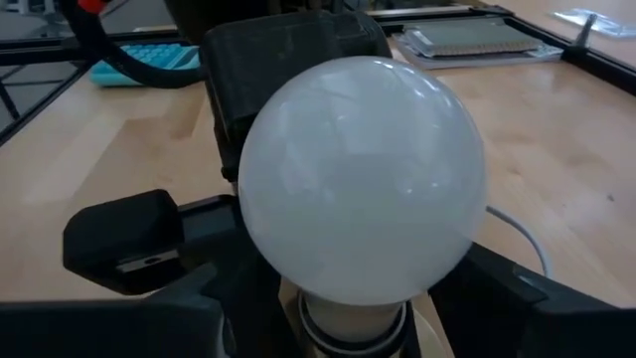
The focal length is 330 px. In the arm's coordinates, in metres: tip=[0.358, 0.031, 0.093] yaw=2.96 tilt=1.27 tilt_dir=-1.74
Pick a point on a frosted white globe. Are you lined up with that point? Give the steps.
Frosted white globe: pixel (363, 179)
Where the gripper would land, going straight down: (351, 237)
Gap right in the picture ≈ 0.000 m
Gap up in the picture ≈ -0.025 m, after correcting for the viewing angle (in raw pixels, the point is above the landing spot)
Picture right, in the arm's axes = (cos(yaw), sin(yaw)) = (cos(2.96), sin(2.96)) = (-0.984, 0.181)
Picture up, in the arm's axes = (-sin(yaw), cos(yaw)) = (-0.181, -0.984)
Move = gap right × picture right + gap up × picture up = 0.000 × (-0.984, 0.181) + (-0.025) × (-0.181, -0.984) = (0.005, 0.025) m
Target = tip + move = (0.358, 0.031) + (0.005, 0.025) = (0.363, 0.056) m
Distance to move = √(0.005² + 0.025²) = 0.025 m
Lined up (within 0.02 m)? 0.025 ≥ 0.02, so no
